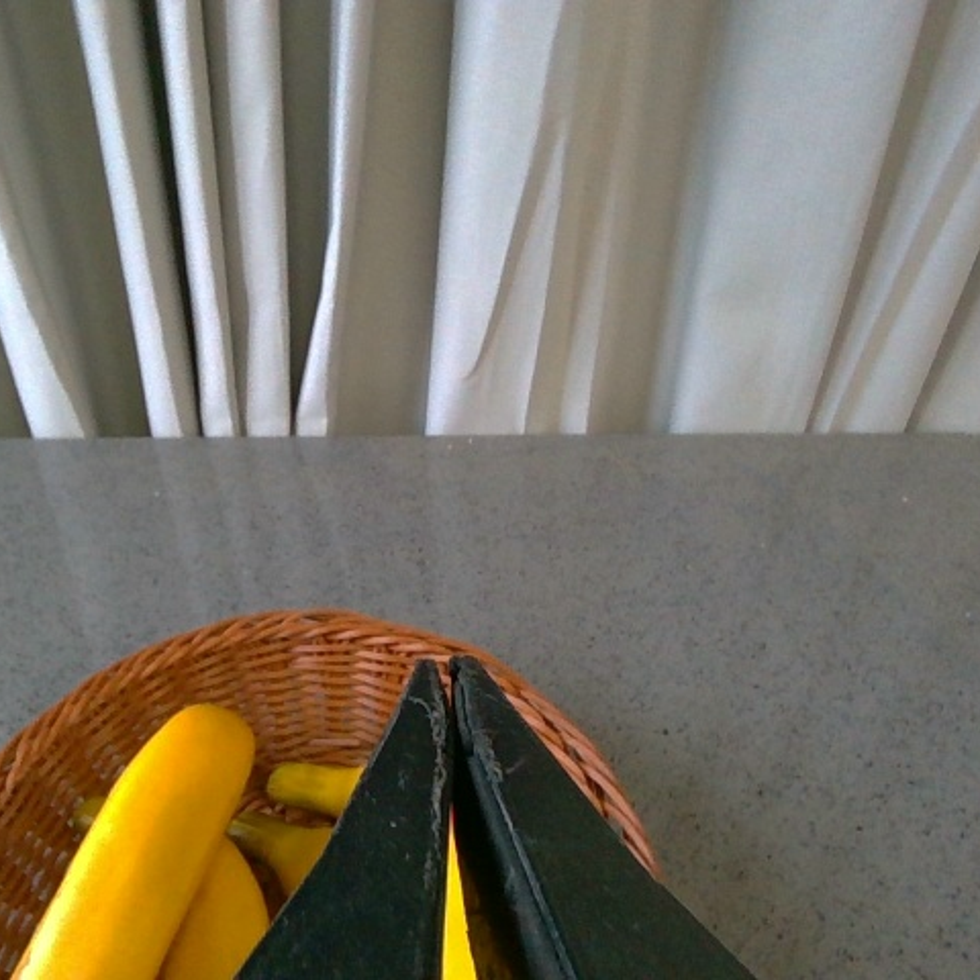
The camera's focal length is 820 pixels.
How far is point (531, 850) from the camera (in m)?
0.067
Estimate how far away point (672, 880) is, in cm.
32.2
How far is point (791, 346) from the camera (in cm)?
56.4
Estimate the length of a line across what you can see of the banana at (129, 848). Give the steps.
True span ≈ 3.5 cm
Edge pixels: (90, 829), (199, 884)
Apparent span = √((199 − 90)² + (884 − 829)²) = 122 px
